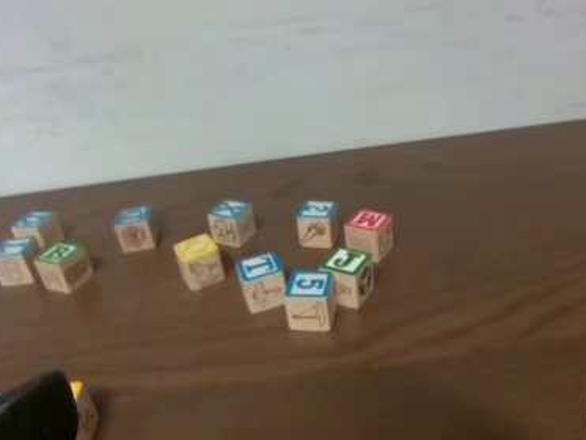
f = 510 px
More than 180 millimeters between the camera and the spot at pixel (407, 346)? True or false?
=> True.
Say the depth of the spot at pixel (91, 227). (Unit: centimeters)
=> 53 centimeters.
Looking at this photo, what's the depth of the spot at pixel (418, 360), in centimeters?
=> 32 centimeters.
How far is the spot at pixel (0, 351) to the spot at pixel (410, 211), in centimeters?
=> 36 centimeters.
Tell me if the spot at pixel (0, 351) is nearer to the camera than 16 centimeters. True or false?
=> False.
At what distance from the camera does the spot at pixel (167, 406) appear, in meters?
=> 0.32 meters.
